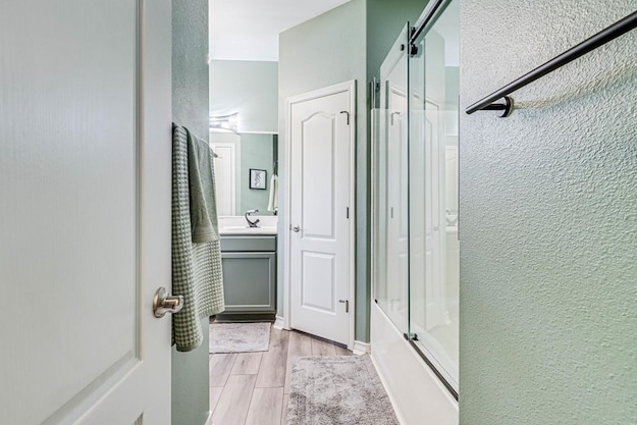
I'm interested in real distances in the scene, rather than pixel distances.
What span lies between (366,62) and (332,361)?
2.15 m

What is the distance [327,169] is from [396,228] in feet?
2.79

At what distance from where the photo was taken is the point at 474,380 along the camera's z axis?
3.01ft

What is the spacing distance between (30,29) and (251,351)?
2572 mm

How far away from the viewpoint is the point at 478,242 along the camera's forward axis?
916 millimetres

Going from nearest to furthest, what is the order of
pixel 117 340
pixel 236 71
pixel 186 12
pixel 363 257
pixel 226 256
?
1. pixel 117 340
2. pixel 186 12
3. pixel 363 257
4. pixel 226 256
5. pixel 236 71

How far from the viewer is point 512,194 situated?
778 millimetres

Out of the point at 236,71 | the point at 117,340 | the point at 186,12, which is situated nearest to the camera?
the point at 117,340

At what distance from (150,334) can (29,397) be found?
13.1 inches

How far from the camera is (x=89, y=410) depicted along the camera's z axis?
538 millimetres

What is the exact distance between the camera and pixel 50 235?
0.45m

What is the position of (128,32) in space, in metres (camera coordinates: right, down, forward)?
(-0.35, -0.33, 0.66)

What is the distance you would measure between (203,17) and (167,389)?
4.60 feet

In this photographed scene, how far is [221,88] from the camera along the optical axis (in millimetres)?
3879

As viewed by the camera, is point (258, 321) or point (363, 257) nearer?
point (363, 257)

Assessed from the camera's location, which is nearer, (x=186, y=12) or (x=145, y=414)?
(x=145, y=414)

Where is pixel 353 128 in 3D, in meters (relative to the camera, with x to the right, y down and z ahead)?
(0.26, -0.63, 2.66)

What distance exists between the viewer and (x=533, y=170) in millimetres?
705

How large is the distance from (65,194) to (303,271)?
8.46 ft

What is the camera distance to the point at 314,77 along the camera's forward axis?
9.62 feet

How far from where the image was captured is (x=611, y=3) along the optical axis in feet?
1.73

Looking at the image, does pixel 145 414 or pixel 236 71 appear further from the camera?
pixel 236 71

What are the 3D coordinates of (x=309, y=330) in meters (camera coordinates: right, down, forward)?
(-0.08, 0.99, 2.95)
